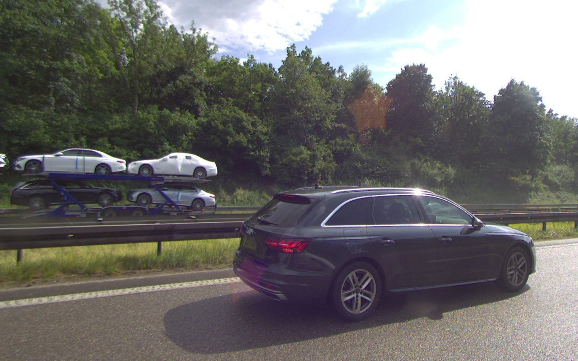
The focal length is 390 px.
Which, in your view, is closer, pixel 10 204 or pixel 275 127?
pixel 10 204

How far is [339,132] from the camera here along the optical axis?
46.0 m

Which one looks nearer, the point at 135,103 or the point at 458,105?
the point at 135,103

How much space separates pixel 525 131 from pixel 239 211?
175 ft

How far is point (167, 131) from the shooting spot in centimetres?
3368

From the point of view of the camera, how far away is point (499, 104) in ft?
157

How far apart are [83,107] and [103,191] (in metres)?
20.1

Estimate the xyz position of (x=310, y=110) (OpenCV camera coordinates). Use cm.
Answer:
(224, -697, 4036)

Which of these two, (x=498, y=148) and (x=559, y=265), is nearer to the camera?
(x=559, y=265)

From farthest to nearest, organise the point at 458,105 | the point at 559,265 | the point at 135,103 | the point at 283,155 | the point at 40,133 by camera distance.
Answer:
1. the point at 458,105
2. the point at 283,155
3. the point at 135,103
4. the point at 40,133
5. the point at 559,265

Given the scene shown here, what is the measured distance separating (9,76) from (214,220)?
3604 cm

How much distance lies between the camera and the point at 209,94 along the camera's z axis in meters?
40.4

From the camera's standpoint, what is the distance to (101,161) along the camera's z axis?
2180 centimetres

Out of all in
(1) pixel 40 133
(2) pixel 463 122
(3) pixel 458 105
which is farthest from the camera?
(3) pixel 458 105

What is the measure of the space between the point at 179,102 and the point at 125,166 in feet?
51.5

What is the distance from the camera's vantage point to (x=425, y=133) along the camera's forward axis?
47.6 metres

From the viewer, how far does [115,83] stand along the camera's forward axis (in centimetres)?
3990

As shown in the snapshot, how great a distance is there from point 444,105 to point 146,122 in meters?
39.1

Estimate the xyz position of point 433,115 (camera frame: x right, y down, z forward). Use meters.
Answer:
(18.79, -8.09, 48.93)

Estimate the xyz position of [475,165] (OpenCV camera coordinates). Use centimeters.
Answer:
(2701, -206, 5403)

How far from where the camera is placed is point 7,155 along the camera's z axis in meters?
20.2

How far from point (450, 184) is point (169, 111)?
31888mm

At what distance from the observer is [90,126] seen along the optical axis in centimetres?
3217
